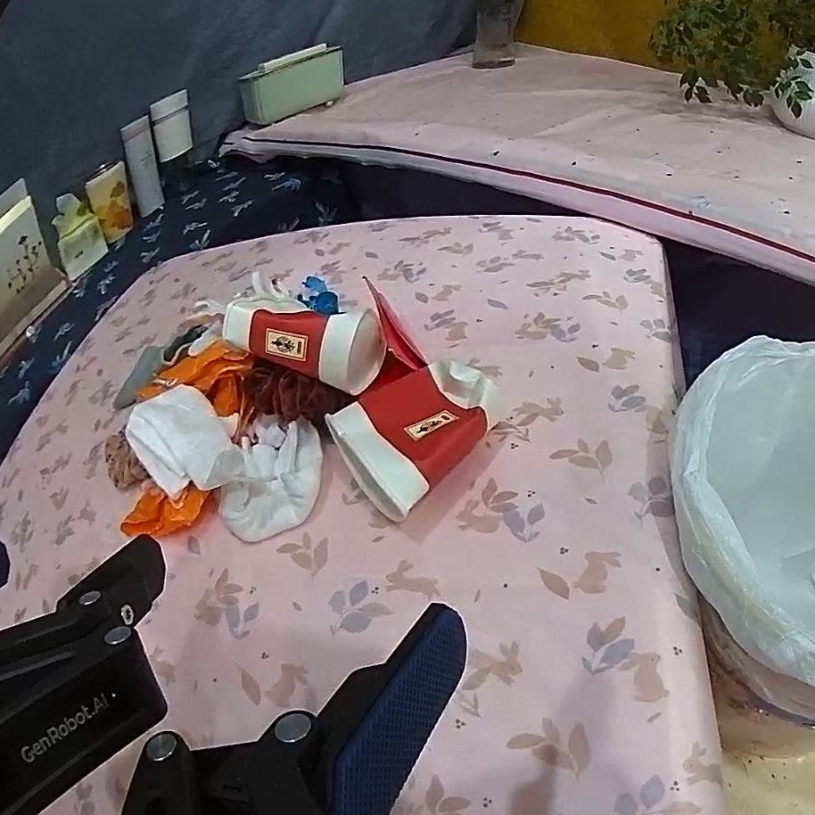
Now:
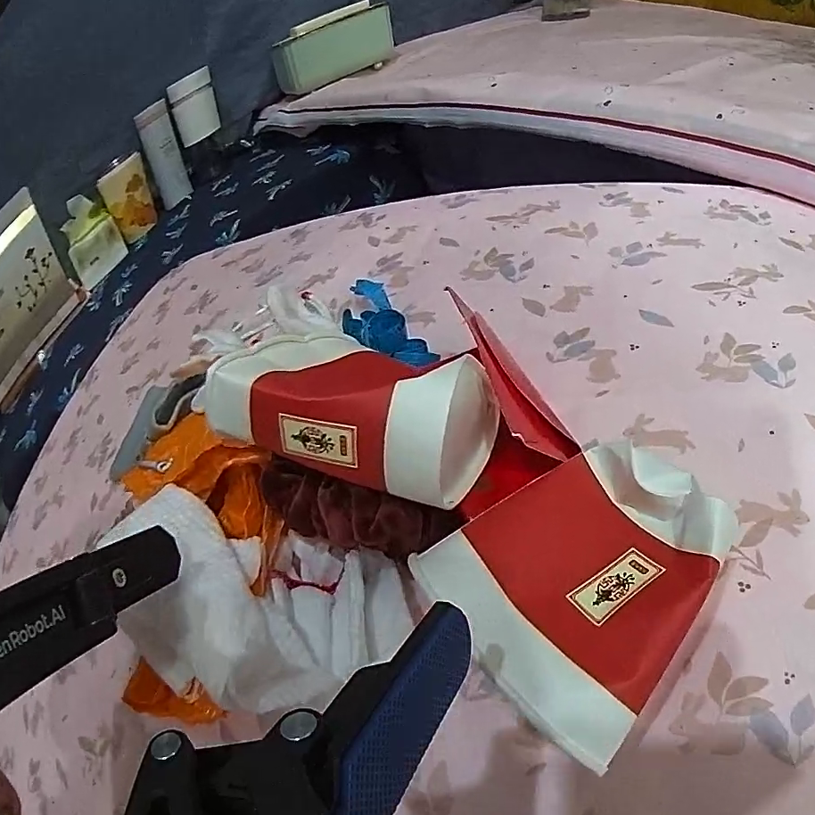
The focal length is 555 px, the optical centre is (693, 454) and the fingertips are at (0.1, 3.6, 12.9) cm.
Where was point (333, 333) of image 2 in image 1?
[293, 302]
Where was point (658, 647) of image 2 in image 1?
[444, 448]
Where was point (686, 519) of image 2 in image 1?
[473, 394]
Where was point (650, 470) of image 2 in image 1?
[460, 370]
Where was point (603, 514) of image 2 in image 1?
[432, 395]
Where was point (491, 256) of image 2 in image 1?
[399, 265]
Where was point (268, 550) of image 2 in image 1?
[242, 422]
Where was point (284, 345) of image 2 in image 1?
[267, 301]
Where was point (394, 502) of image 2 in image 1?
[321, 386]
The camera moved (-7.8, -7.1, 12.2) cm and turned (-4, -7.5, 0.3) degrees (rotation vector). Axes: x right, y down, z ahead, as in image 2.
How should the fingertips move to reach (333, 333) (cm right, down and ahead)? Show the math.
In image 1: (293, 302)
Lens distortion: too large to triangulate
Depth ≈ 17.5 cm
Right of the camera ≈ -13.7 cm
Down from the camera ≈ -4.6 cm
From the fingertips = (right, down, depth) - fingertips = (-13.7, -4.6, 17.5) - (0.1, 3.6, 12.9) = (-13.8, -8.2, 4.6) cm
Between the fingers? no
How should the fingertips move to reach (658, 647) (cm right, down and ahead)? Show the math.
In image 1: (444, 448)
Lens distortion: large, but it mostly cancels out here
With the camera's turn undone = (444, 448) rotated by (4, 7.5, -0.3) degrees = (526, 411)
Shift in y = 411 - 647 = -236 px
Pixels from centre = 411 - 454 = -43 px
Depth = (focal length * move down - pixels from centre * move ahead) / shift = (555 * (-7.1) - (-43) * 12.2) / (-236) = (-3940.5 - (-524.6)) / (-236) = -3415.9 / (-236) = 14.5 cm
Right of the camera ≈ -0.9 cm
Down from the camera ≈ 5.3 cm
From the fingertips = (right, down, depth) - fingertips = (-0.9, 5.3, 14.5) - (0.1, 3.6, 12.9) = (-1.0, 1.7, 1.6) cm
Between the fingers? no
